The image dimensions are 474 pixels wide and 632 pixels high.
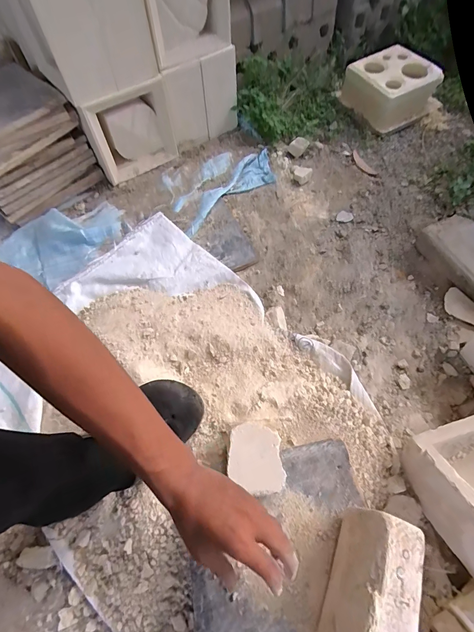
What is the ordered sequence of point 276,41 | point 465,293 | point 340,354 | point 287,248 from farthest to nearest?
point 276,41
point 287,248
point 465,293
point 340,354

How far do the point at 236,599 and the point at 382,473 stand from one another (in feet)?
0.853

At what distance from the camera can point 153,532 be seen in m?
0.453

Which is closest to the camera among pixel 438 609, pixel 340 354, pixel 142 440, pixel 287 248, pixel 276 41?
pixel 142 440

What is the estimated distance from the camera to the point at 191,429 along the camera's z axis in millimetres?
482

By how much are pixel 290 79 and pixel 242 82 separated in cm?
17.0

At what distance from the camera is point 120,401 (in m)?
0.299

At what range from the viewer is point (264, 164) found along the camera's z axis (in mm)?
921

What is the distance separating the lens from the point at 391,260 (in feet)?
2.405

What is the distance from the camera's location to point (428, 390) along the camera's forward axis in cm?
57.9

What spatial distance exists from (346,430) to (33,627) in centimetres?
52.1

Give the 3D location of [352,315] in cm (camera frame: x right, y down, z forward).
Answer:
(23.6, -0.2, 66.9)

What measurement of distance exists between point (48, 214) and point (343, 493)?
85.7 cm

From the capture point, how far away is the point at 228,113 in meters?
0.962

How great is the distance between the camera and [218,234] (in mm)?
786

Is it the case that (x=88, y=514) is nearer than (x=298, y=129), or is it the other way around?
(x=88, y=514)

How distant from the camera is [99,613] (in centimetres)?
44.9

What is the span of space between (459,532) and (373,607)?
18.0 centimetres

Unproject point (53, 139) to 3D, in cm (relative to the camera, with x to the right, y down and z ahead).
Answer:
(-40.8, -39.2, 72.8)

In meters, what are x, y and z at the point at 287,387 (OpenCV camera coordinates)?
(0.084, 0.119, 0.546)

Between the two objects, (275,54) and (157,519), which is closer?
(157,519)

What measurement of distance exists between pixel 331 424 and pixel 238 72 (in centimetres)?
97.3
